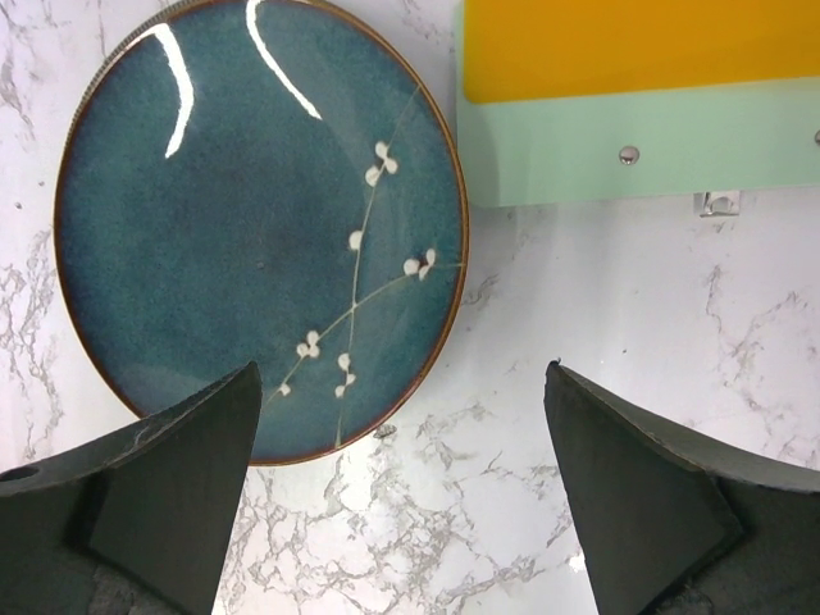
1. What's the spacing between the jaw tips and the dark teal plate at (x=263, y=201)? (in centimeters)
13.9 cm
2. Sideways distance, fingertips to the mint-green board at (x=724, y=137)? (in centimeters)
Right 13.2 cm
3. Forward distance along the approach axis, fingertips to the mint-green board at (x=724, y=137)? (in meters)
0.103 m
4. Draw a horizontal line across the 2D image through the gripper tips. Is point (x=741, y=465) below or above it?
Below
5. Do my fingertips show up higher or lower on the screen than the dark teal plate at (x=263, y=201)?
Lower
